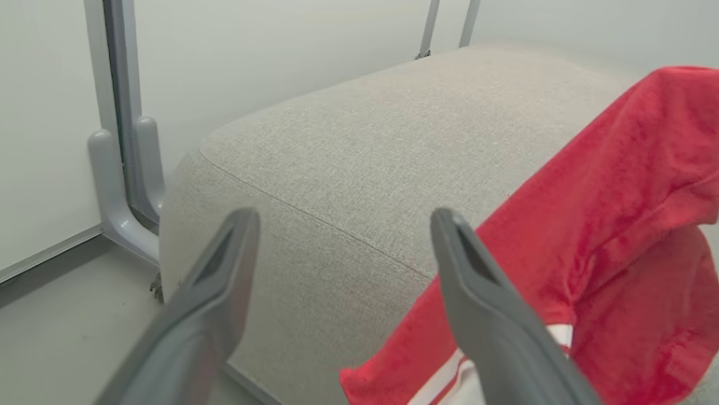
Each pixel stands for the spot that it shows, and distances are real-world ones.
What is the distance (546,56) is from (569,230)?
35.93 inches

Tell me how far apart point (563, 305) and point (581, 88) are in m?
0.671

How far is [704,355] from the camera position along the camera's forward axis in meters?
0.191

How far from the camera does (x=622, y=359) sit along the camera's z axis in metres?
0.201

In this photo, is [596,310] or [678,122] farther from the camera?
[596,310]

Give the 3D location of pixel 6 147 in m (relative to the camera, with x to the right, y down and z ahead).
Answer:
(-0.462, -0.071, 0.585)

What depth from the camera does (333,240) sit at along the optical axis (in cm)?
39.3

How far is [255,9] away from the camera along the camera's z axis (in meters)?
0.860

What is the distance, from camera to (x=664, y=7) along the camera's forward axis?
1156 mm

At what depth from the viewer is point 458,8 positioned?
149.3 cm

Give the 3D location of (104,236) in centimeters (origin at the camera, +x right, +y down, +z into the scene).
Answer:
(-47.4, 6.4, 85.0)

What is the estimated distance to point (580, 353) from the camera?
0.209m

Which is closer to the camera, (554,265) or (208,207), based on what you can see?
(554,265)

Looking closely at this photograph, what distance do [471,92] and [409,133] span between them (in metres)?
0.199

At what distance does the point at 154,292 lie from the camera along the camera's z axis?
748 mm

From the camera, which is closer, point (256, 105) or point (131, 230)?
point (131, 230)

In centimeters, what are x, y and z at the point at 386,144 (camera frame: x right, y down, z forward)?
(3.0, -6.2, 48.3)

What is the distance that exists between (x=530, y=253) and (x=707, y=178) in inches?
2.85

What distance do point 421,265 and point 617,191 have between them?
7.65 inches

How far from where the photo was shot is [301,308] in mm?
410

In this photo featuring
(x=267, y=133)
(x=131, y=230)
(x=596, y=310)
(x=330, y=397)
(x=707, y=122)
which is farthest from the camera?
(x=131, y=230)

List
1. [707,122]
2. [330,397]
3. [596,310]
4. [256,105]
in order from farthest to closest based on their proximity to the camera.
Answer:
[256,105], [330,397], [596,310], [707,122]

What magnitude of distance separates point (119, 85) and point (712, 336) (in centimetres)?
77.6
